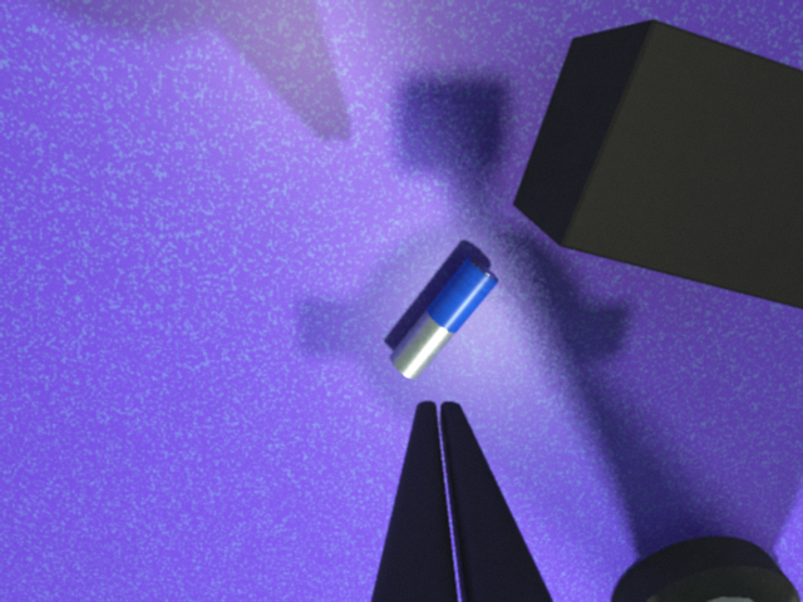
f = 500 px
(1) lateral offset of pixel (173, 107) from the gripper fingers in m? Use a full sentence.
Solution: The left-right offset of pixel (173, 107) with respect to the end effector is 0.081 m to the left.
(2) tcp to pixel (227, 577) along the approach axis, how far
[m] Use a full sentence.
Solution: Along the gripper's pointing direction, pixel (227, 577) lies ahead of the fingertips by 0.084 m.
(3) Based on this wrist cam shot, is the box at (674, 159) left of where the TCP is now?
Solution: nope
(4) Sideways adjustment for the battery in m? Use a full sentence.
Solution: Measured sideways from the fingers, the position of the battery is 0.008 m to the right.
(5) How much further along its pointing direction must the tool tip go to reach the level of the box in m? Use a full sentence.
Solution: The approach depth from the fingertips to the box is about 0.039 m.
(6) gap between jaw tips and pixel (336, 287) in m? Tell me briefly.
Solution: Straight-line range from the fingertips to pixel (336, 287): 0.093 m.
